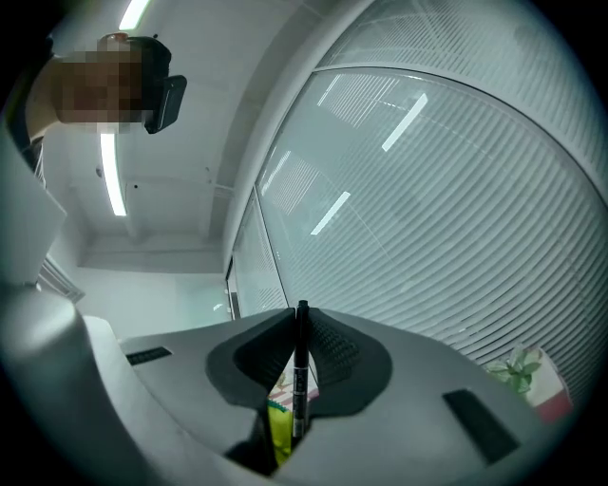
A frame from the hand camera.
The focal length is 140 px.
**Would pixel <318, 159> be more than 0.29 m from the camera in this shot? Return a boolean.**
true

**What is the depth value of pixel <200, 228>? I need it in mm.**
about 2497 mm

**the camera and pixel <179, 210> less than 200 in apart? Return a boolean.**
true

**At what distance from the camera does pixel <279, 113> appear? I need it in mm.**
about 960 mm

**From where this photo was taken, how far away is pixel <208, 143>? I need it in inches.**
about 61.0 in

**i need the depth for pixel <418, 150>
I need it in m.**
about 0.285 m

